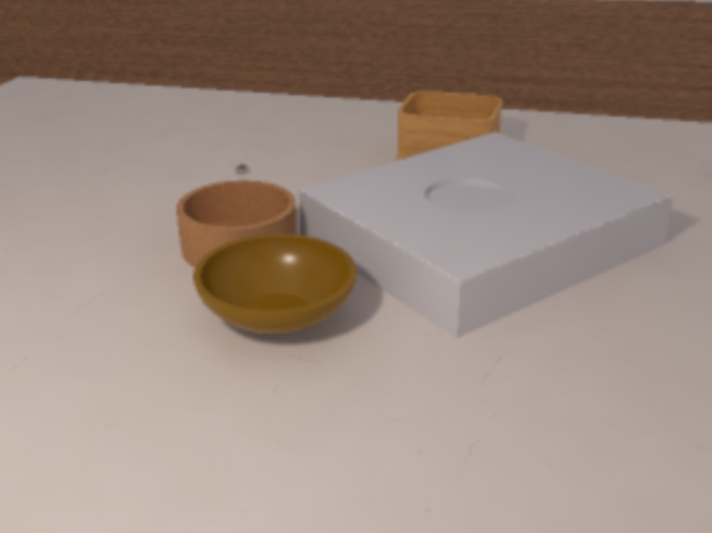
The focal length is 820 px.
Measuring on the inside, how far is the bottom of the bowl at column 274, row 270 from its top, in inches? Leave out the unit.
1.0
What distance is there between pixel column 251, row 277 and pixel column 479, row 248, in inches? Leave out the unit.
5.2
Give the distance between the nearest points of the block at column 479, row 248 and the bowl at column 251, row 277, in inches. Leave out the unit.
0.8
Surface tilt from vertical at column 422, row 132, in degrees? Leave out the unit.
0
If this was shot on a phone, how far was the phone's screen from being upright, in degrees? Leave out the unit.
29
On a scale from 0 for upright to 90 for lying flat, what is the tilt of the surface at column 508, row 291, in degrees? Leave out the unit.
0
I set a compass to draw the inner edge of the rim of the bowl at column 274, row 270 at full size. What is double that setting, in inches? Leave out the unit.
3.2
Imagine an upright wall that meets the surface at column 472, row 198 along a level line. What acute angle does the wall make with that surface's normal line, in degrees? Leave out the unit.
1
